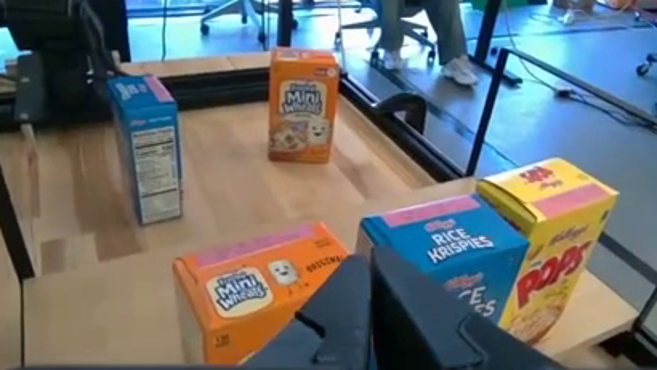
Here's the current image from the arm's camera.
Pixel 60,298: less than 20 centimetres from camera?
No.
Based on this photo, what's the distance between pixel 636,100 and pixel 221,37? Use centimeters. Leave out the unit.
257.6
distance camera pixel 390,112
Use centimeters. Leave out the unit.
69.7
